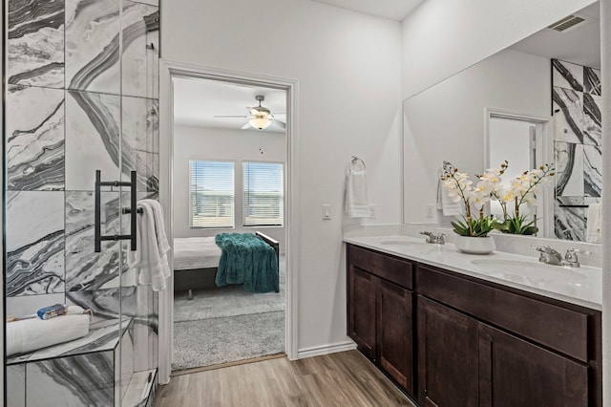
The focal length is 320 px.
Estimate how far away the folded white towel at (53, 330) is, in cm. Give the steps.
Endpoints: (6, 339), (90, 319)
Actual span: about 29.3 cm
Span in pixels = sqrt((90 - 6)^2 + (339 - 319)^2) = 86 px
Depth = focal length * actual span / span in pixels = 320 * 29.3 / 86 = 109.0 cm
